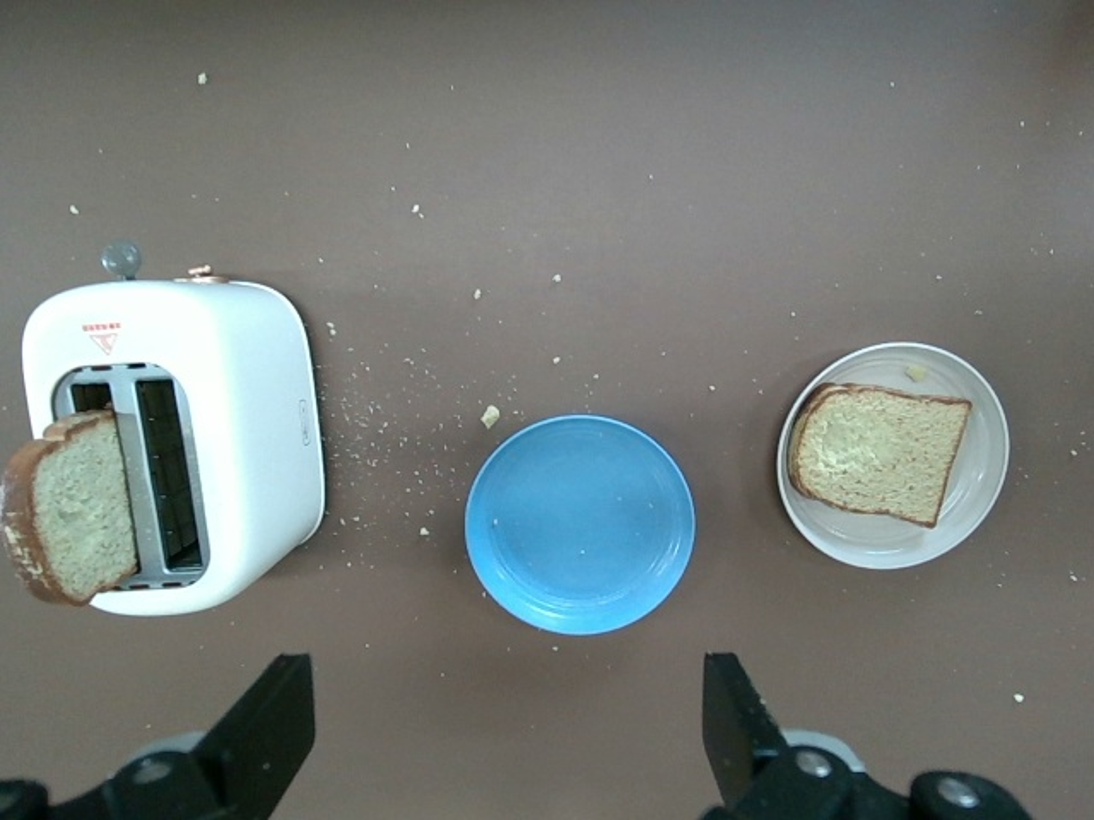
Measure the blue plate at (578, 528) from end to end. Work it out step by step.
True size ≈ 19.7 cm
Edges: (500, 604), (659, 446)
Apparent size = √((659 - 500)² + (604 - 446)²) = 224 px
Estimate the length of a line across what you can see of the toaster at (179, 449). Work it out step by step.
True size ≈ 21.5 cm
Edges: (154, 280), (203, 609)
Apparent size = √((203 - 154)² + (609 - 280)²) = 333 px
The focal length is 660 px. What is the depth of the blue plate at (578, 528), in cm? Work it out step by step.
Distance from the camera = focal length × true size / apparent size = 660 × 19.7 / 224 = 58.0 cm
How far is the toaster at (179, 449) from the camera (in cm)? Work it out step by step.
Distance from the camera = focal length × true size / apparent size = 660 × 21.5 / 333 = 42.6 cm
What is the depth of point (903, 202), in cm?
54.6
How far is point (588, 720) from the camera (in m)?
0.62
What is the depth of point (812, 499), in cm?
57.9
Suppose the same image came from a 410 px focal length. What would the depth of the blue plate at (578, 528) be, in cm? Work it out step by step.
Distance from the camera = focal length × true size / apparent size = 410 × 19.7 / 224 = 36.1 cm
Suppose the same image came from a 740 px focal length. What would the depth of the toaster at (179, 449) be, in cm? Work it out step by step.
Distance from the camera = focal length × true size / apparent size = 740 × 21.5 / 333 = 47.8 cm
